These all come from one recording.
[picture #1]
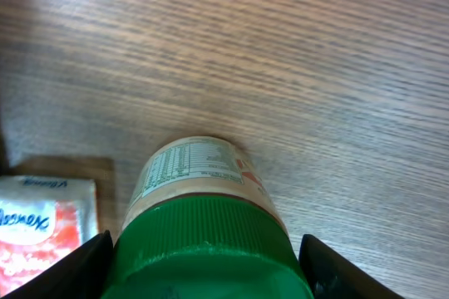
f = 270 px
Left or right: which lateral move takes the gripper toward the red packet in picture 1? left
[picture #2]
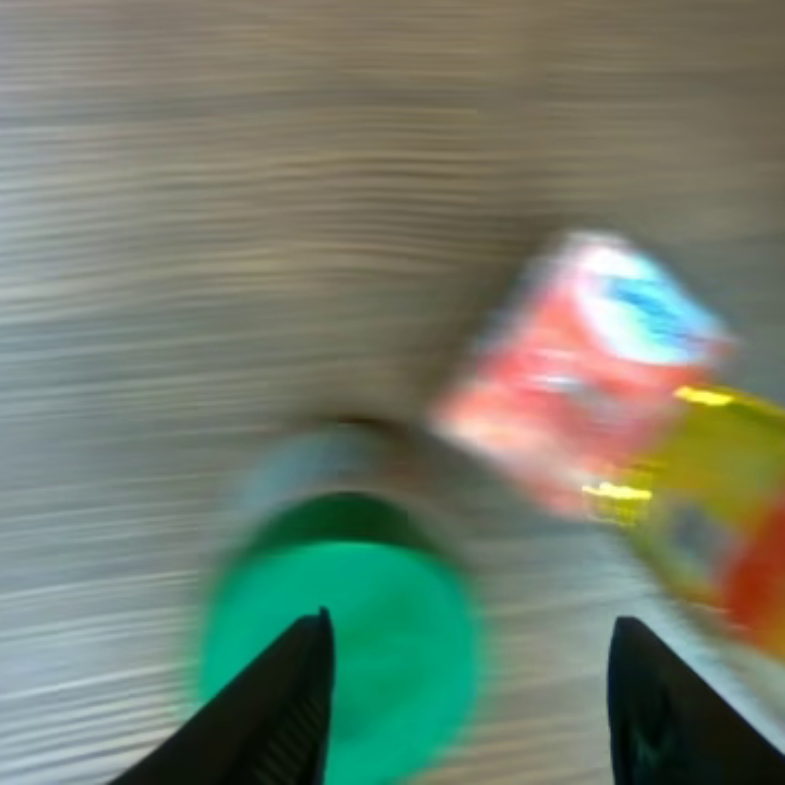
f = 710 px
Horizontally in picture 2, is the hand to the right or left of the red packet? left
